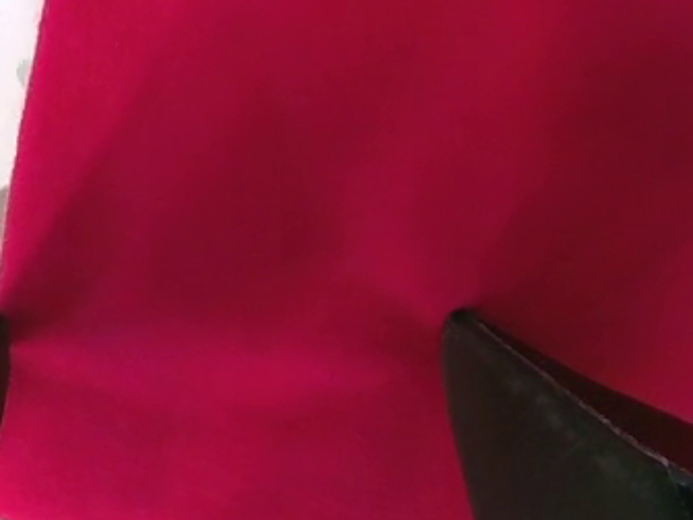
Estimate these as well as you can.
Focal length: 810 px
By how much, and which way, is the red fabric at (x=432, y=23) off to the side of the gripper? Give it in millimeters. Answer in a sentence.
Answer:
In the left-right direction, the red fabric at (x=432, y=23) is displaced from the claw by 33 millimeters right.
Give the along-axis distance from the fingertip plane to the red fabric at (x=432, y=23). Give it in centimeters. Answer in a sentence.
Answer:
The forward distance from the fingertips along the tool axis to the red fabric at (x=432, y=23) is 2.5 centimeters.
